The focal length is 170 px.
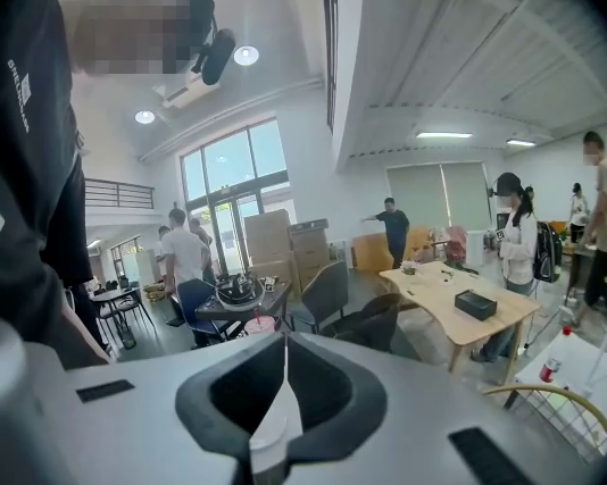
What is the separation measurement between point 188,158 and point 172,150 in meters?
0.63

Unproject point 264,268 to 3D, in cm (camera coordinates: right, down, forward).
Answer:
(-64.9, 43.4, 277.3)

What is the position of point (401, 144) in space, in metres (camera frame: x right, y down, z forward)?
(2.212, -2.182, 3.331)

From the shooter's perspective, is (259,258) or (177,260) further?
(259,258)

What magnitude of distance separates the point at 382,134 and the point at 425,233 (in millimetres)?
2321

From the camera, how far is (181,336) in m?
1.96

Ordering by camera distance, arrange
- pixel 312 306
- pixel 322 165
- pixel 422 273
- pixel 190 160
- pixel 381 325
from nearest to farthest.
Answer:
pixel 381 325 < pixel 312 306 < pixel 422 273 < pixel 322 165 < pixel 190 160

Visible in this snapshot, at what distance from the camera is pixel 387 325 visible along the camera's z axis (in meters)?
0.62

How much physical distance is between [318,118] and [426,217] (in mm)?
3653

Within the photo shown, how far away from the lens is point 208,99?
3490 millimetres

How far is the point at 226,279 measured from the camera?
4.045ft

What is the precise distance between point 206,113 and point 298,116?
2.52 meters

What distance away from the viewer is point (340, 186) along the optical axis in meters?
4.01

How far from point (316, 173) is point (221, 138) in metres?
3.19

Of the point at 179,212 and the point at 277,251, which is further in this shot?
the point at 277,251

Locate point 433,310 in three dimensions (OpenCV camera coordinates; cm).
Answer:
(84.5, 42.7, 92.7)

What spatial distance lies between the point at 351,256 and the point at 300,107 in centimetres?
404.9

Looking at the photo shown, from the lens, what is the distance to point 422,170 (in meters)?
3.77

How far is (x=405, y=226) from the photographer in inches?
123.66

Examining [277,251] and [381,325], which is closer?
[381,325]

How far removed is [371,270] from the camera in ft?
12.73

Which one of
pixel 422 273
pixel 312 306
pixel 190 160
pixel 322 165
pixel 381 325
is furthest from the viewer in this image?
pixel 190 160

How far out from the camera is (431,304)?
39.20 inches
